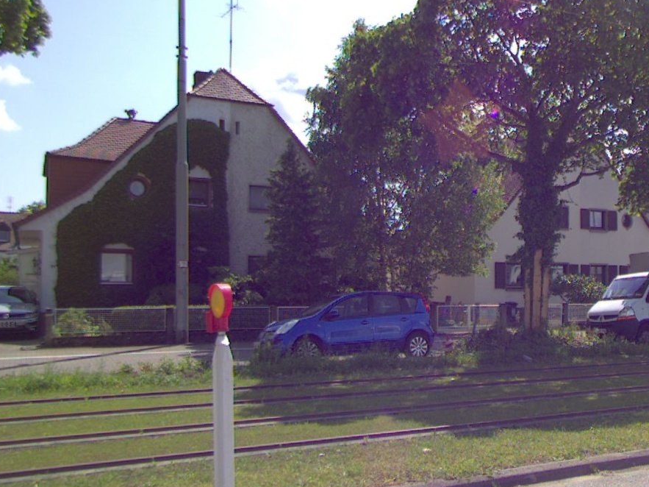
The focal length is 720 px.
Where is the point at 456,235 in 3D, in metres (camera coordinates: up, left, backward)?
(0.34, -5.11, -27.66)

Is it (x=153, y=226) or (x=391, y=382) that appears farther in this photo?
(x=153, y=226)

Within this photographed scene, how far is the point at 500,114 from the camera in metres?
18.8

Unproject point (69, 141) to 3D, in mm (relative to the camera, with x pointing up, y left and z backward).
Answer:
(3661, 9390, -29522)

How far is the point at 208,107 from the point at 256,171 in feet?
9.49

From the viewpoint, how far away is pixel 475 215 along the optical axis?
2457 cm

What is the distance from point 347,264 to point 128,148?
9.09 m

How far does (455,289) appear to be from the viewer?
34.0 meters

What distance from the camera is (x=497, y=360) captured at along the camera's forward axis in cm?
1415

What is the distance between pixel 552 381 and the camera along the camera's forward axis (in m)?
11.2

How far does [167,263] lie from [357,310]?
469 inches

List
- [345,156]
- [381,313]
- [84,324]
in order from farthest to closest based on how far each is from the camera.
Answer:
[345,156] → [84,324] → [381,313]

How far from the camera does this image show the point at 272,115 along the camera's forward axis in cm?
2986

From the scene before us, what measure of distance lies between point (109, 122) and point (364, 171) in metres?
12.1

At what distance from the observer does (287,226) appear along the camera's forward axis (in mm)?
25049

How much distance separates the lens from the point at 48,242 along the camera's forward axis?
2690 centimetres

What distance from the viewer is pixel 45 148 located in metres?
28.5

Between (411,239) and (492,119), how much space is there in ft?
23.6

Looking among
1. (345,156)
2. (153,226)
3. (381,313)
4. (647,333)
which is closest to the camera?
(381,313)

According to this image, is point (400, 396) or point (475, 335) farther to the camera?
point (475, 335)

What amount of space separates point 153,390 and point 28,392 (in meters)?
1.66

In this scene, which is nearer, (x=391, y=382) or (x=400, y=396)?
(x=400, y=396)

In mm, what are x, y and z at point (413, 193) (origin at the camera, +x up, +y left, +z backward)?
(1785, -3309, -26650)
